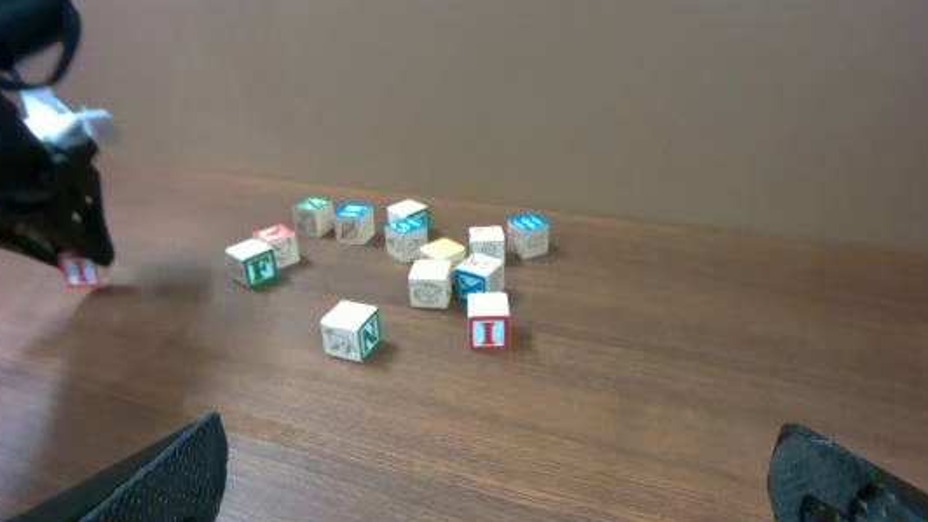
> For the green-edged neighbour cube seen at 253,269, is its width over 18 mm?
yes
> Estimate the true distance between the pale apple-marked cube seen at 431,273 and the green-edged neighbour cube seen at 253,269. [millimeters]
approximately 163 mm
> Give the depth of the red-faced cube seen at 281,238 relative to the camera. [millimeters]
approximately 519 mm
